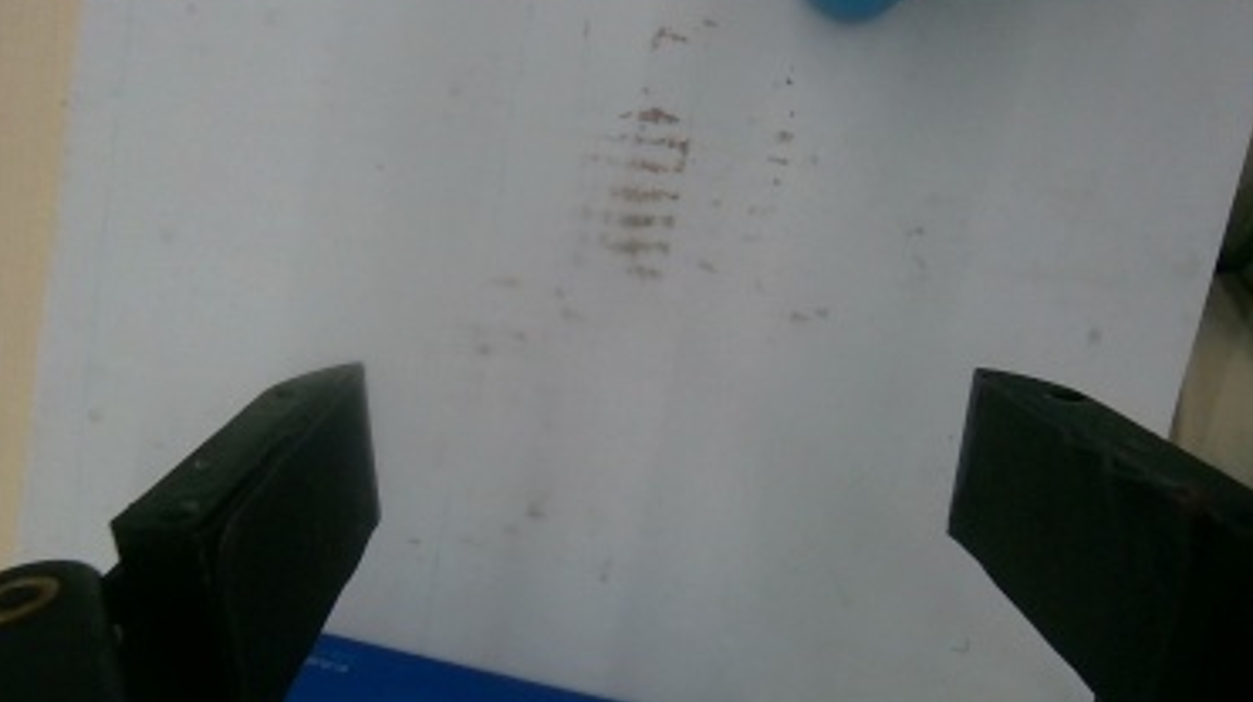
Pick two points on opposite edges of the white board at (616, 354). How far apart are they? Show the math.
Actual span ≈ 50.5 cm
Edge pixels: (42, 354), (1183, 354)
Span in pixels = 1183 - 42 = 1141 px
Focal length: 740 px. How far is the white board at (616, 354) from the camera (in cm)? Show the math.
Distance = focal length * actual span / span in pixels = 740 * 50.5 / 1141 = 32.8 cm
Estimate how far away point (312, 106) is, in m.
0.319
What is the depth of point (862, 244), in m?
0.308
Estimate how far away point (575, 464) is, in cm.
32.5
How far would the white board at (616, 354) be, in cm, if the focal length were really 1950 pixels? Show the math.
Distance = focal length * actual span / span in pixels = 1950 * 50.5 / 1141 = 86.3 cm
